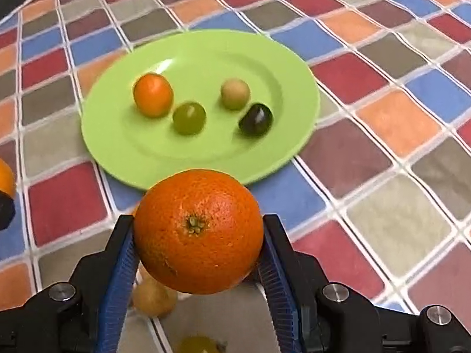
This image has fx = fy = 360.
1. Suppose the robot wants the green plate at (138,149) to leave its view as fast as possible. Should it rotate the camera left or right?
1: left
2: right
2
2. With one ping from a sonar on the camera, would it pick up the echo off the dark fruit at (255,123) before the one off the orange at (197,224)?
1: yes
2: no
2
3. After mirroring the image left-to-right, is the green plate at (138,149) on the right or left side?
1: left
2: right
2
